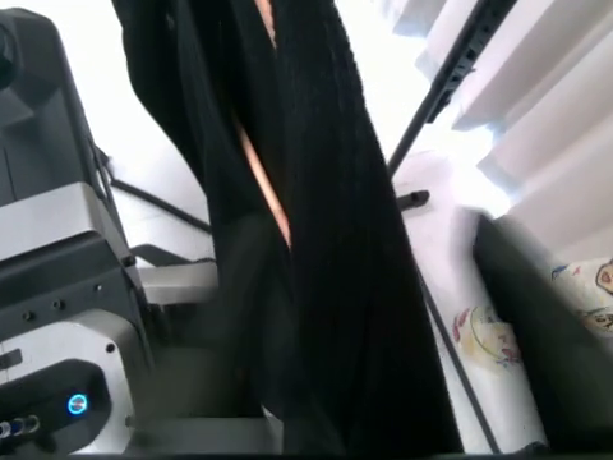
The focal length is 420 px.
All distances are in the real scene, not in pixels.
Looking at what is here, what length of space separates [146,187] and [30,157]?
83.0 centimetres

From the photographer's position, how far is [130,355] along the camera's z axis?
1.163ft

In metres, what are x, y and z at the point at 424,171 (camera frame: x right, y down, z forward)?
(0.357, -0.174, 1.230)

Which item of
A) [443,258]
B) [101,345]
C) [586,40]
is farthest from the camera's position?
[443,258]

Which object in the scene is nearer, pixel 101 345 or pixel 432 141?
pixel 101 345

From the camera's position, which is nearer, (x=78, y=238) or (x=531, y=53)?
(x=78, y=238)

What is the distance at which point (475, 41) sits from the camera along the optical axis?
57.5cm

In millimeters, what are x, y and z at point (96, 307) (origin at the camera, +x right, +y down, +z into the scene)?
(-183, 68, 375)

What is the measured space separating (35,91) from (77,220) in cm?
15.0

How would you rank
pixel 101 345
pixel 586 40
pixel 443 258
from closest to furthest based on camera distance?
pixel 101 345 < pixel 586 40 < pixel 443 258

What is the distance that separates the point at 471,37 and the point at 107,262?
0.54 meters

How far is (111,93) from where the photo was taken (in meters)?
1.31

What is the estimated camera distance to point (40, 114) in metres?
0.42

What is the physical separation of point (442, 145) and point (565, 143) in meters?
0.36

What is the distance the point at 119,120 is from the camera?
50.30 inches

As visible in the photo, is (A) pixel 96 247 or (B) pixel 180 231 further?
(B) pixel 180 231

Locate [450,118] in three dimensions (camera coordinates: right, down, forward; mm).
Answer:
(451, -349, 1269)

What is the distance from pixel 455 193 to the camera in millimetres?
1214

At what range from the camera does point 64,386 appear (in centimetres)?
35.4

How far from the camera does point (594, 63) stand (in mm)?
829

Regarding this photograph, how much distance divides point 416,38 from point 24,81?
3.985 ft

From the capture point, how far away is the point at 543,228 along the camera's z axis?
1.07m

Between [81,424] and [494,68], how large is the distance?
45.10 inches
